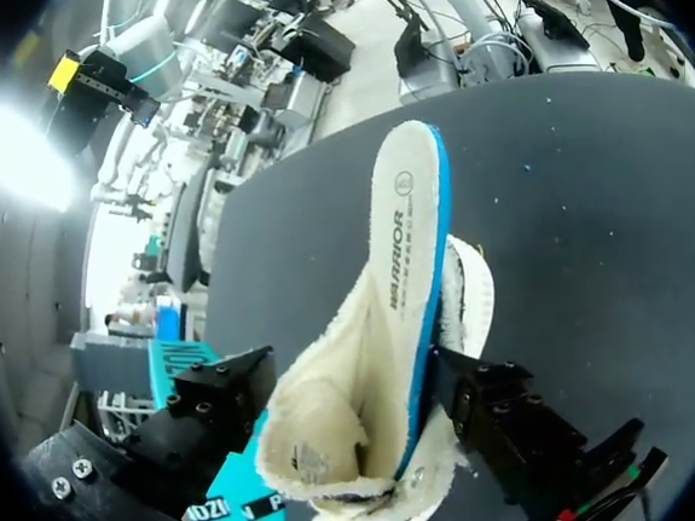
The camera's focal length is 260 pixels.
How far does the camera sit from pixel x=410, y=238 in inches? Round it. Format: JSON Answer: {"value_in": 4}
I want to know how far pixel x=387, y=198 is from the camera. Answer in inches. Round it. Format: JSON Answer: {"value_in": 5}
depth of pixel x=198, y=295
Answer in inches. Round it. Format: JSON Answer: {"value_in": 44}
